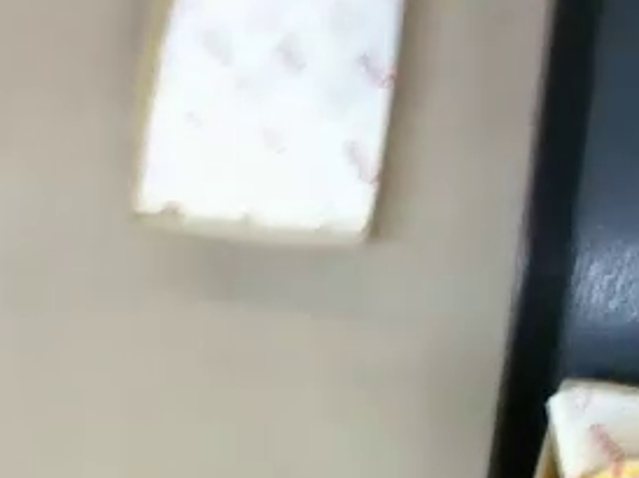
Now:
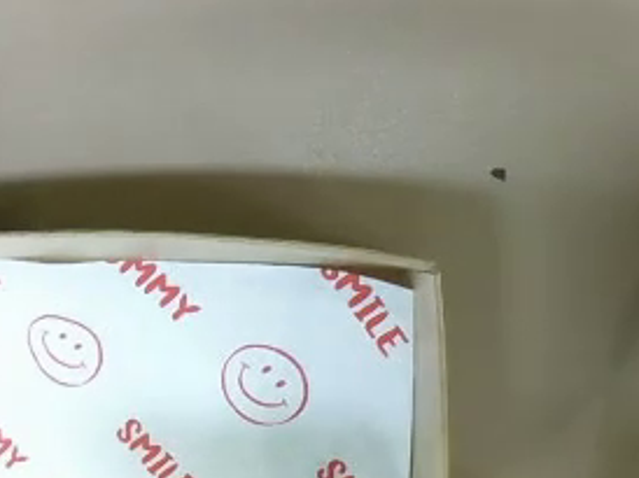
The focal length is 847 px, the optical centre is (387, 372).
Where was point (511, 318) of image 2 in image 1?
[440, 0]
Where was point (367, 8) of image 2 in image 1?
out of view
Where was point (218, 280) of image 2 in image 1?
out of view
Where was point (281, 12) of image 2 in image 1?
out of view
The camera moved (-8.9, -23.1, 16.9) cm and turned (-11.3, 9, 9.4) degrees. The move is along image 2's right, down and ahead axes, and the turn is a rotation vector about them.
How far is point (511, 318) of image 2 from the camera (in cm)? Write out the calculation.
Same point in image 1: (440, 0)
Lens distortion: too large to triangulate
Depth by eye ~ 15.8 cm
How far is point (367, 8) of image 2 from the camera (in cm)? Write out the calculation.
Same point in image 1: out of view, so can't triangulate
Depth by eye ~ 14.0 cm
